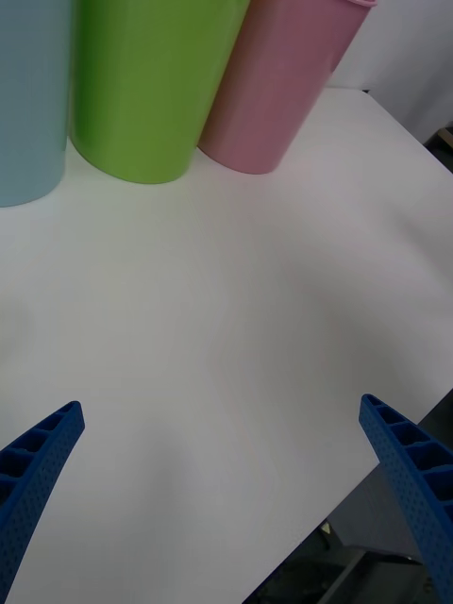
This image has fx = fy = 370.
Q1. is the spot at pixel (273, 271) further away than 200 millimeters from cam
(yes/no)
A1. Yes

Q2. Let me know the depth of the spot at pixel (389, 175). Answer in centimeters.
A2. Roughly 65.9 centimeters

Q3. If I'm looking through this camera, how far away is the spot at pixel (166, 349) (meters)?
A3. Roughly 0.312 meters

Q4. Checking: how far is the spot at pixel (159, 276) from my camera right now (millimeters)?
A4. Roughly 356 millimeters

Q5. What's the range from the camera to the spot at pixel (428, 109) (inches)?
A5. Roughly 42.8 inches

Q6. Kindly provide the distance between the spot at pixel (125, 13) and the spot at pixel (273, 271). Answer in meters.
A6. Roughly 0.263 meters

